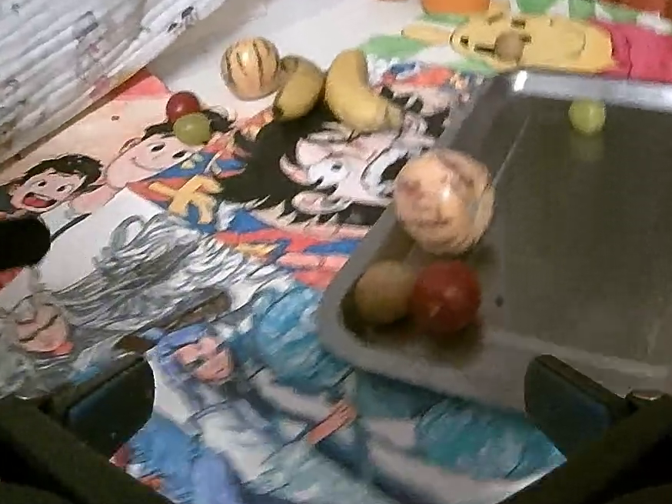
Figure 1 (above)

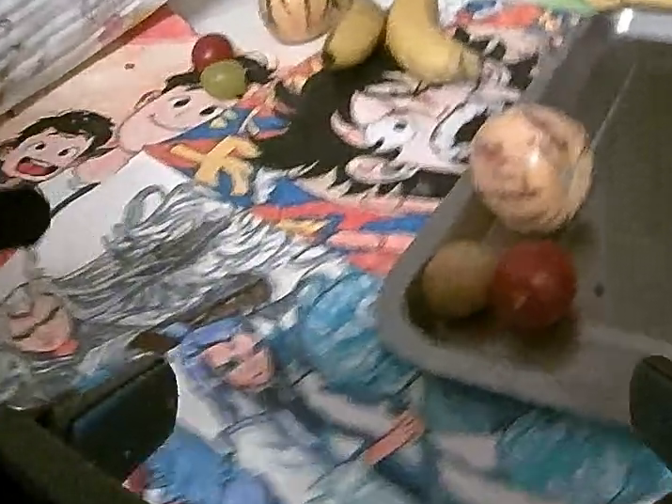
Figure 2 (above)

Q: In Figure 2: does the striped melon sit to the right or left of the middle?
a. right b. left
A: a
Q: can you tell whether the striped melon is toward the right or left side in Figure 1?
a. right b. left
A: a
